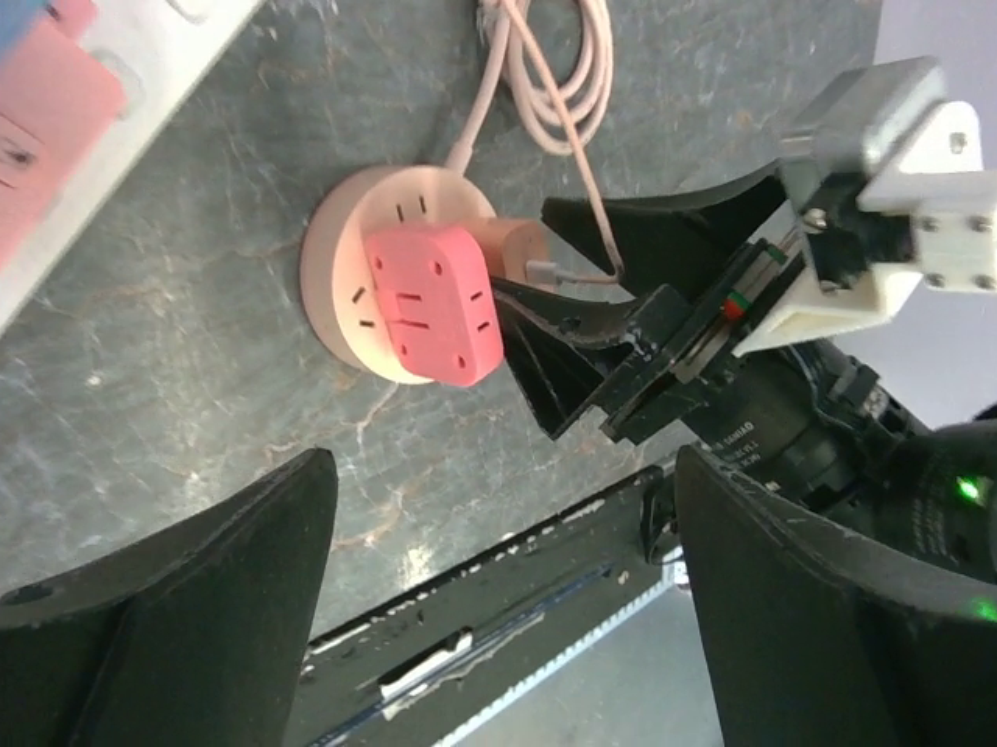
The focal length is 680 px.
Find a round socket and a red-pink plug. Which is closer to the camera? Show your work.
Round socket: at (387, 195), depth ≈ 28.7 cm
Red-pink plug: at (429, 263), depth ≈ 25.8 cm
Depths: 25.8 < 28.7
Closer: red-pink plug
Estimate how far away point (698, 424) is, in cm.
23.7
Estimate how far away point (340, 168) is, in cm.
30.1
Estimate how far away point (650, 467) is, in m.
0.55
